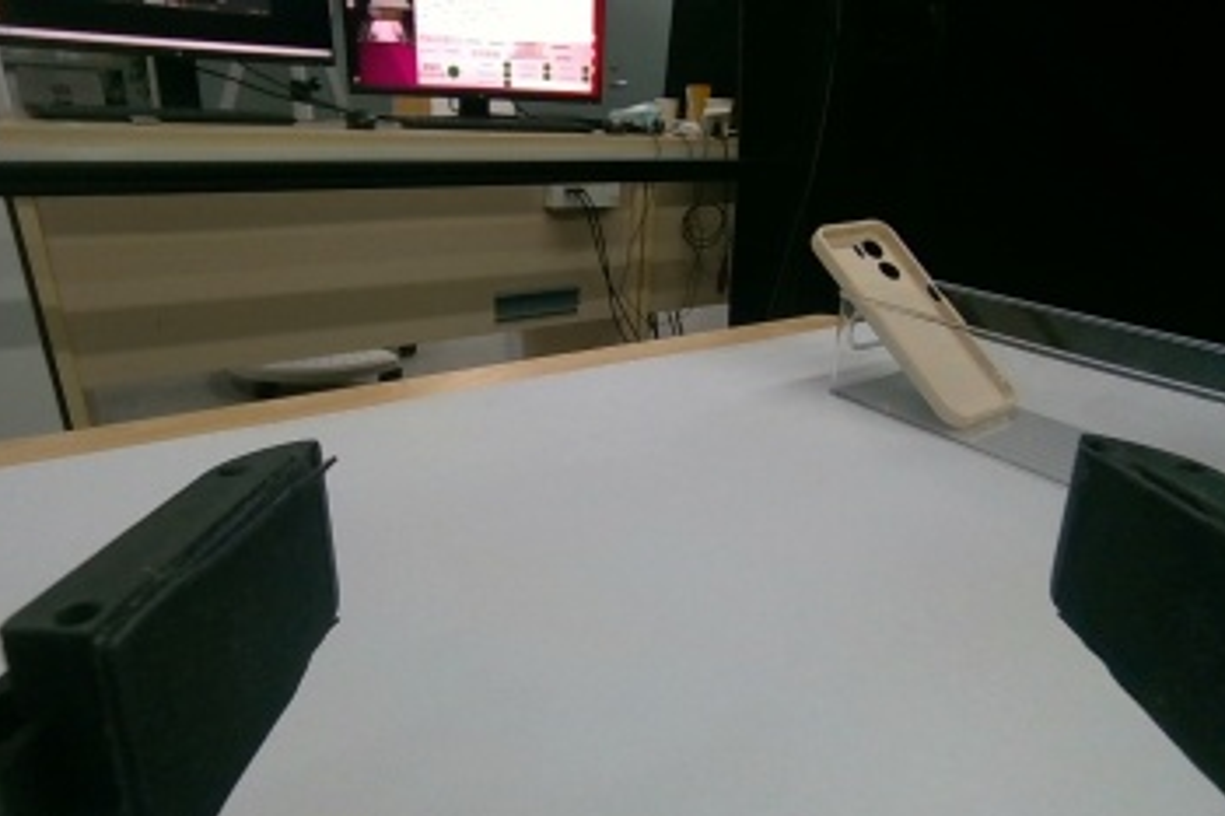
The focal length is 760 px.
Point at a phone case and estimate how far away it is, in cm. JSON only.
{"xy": [915, 320], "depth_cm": 49.1}
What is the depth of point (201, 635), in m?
0.064
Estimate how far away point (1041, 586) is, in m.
0.319
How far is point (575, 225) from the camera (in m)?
1.695
